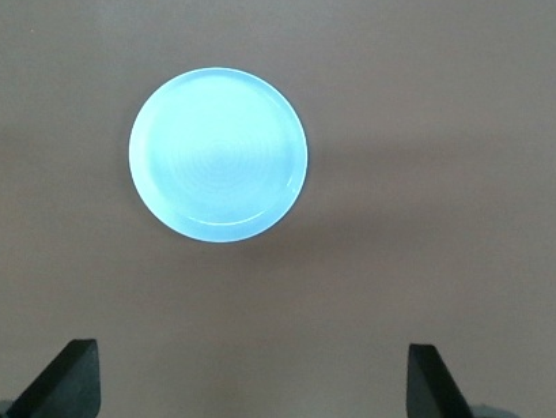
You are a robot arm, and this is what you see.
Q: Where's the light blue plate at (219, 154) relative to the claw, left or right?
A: Left.
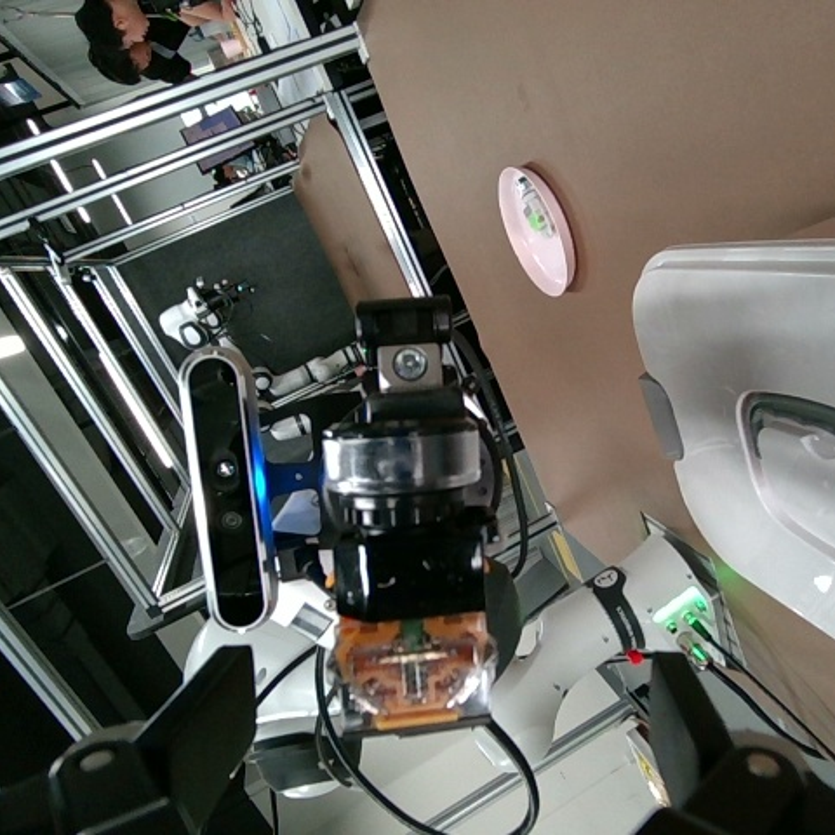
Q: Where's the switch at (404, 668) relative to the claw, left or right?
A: Left.
